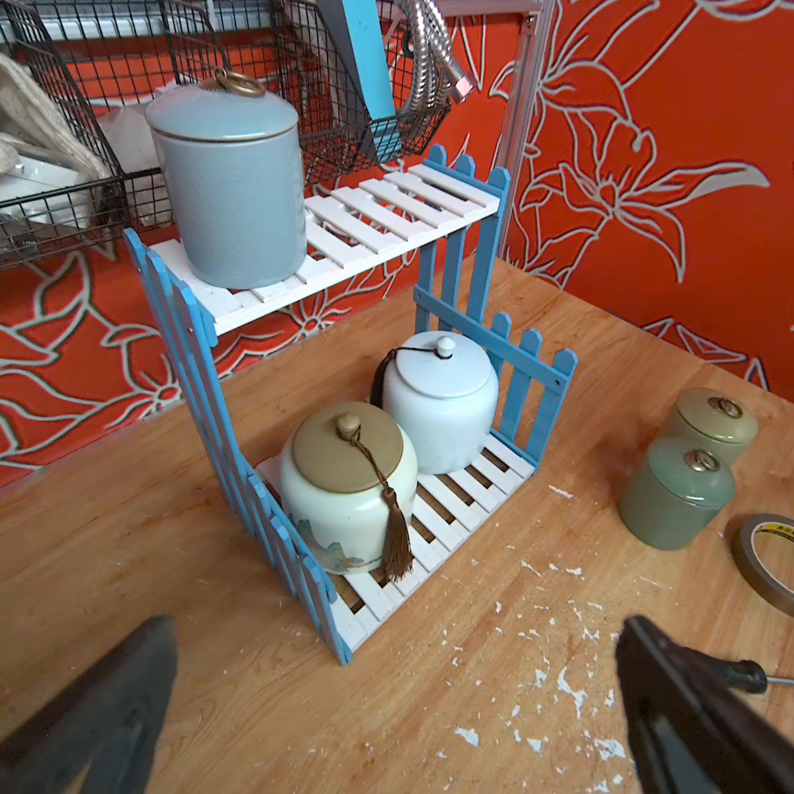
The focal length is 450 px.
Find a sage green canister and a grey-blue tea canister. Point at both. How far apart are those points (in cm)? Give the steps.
Sage green canister: at (681, 486), depth ≈ 42.0 cm
Grey-blue tea canister: at (222, 128), depth ≈ 21.8 cm
Difference across the image ≈ 41.3 cm
Depth difference = 42.0 − 21.8 = 20.2 cm
Straight-line distance = √(difference across the image² + depth difference²) = √(41.3² + 20.2²) = 46.0 cm
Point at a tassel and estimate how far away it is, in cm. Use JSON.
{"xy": [399, 558], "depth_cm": 39.3}
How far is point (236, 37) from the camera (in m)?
0.447
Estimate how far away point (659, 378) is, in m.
0.661
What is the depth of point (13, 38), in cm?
32.0
